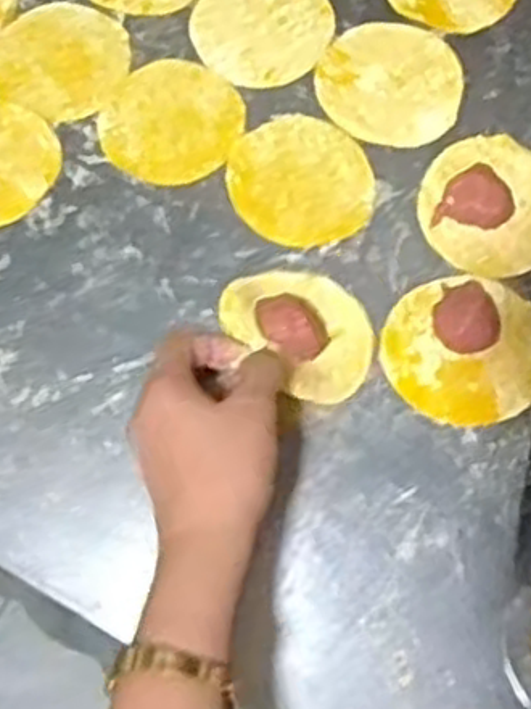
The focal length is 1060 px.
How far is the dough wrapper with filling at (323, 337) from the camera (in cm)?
54.7
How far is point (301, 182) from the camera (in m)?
0.596
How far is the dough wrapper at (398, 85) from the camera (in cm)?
62.1
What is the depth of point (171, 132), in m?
0.608
